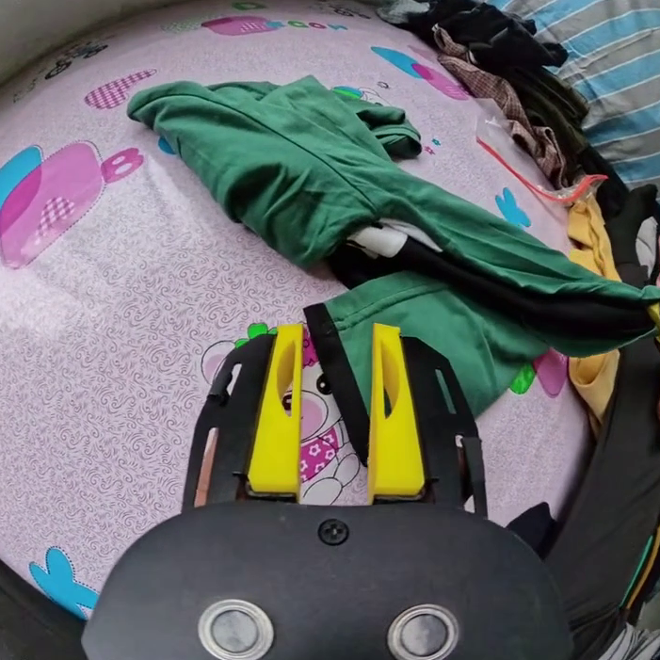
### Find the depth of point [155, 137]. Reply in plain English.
0.211 meters or so.

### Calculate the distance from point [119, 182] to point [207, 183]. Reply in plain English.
Roughly 0.110 meters.

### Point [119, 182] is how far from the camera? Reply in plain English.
The depth is 0.192 meters.

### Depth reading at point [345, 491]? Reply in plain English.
I'd say 0.199 meters.

